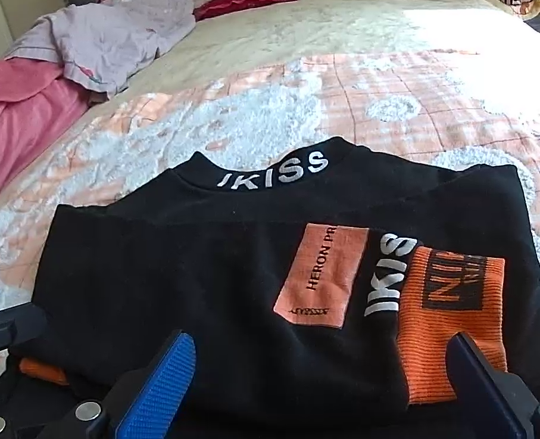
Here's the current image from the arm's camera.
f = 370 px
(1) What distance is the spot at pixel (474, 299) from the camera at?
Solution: Approximately 15.4 cm
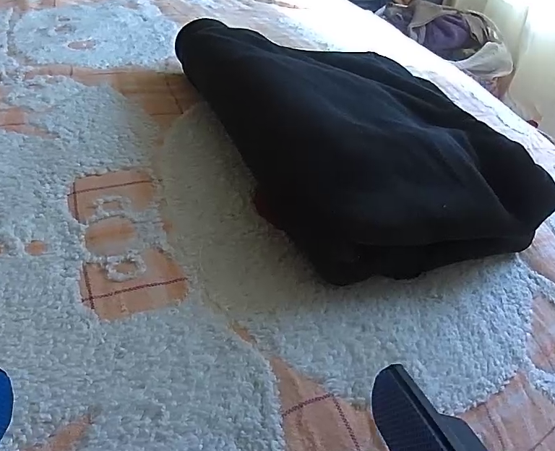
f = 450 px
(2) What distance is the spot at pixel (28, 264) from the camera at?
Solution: Approximately 18.0 cm
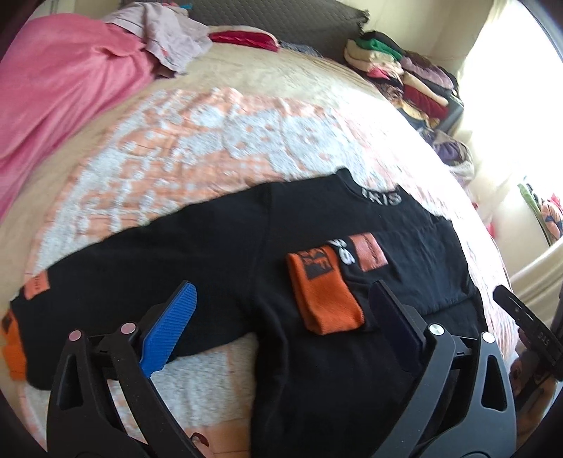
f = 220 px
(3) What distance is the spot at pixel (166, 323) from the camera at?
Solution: Approximately 7.7 cm
